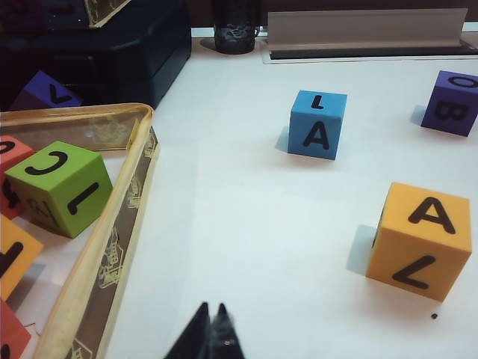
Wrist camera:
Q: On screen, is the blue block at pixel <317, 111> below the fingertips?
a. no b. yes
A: a.
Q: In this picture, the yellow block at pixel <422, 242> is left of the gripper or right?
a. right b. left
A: a.
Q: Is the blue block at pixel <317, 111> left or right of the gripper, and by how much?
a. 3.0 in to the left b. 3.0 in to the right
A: b.
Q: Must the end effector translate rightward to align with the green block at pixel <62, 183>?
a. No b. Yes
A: a.
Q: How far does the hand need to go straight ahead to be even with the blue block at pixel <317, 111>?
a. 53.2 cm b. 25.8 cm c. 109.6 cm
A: b.
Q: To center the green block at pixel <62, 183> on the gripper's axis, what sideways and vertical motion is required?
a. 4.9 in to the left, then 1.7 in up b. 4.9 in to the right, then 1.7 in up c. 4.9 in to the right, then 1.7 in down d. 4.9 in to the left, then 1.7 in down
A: d.
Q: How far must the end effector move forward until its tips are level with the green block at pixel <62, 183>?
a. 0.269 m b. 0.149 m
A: b.
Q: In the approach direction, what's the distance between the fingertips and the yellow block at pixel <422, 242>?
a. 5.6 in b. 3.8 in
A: b.
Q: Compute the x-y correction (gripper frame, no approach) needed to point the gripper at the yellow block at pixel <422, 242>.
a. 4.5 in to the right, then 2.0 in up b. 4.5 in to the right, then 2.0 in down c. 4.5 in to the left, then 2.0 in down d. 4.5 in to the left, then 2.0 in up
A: b.
